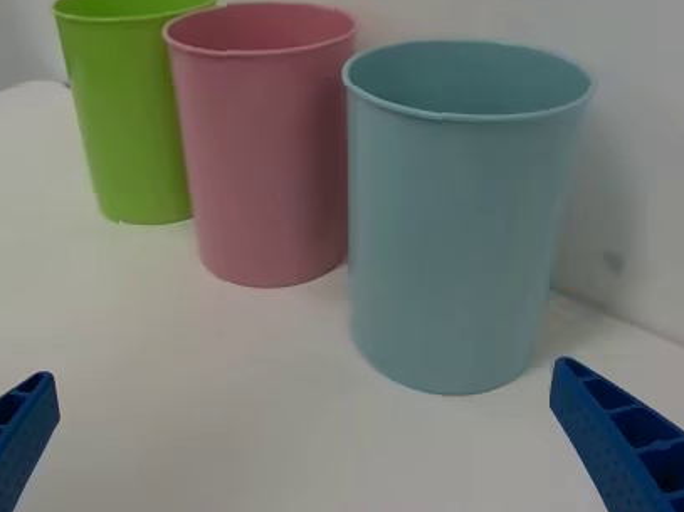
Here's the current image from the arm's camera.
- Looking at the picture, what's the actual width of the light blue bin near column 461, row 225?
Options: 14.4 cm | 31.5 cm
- 14.4 cm
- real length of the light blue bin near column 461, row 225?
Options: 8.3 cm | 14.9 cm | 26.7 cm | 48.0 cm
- 26.7 cm
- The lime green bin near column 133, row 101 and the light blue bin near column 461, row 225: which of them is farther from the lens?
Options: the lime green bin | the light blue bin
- the lime green bin
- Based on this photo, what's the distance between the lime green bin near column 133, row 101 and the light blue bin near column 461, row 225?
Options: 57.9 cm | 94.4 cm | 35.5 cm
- 35.5 cm
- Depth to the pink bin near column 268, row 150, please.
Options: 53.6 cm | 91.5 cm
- 53.6 cm
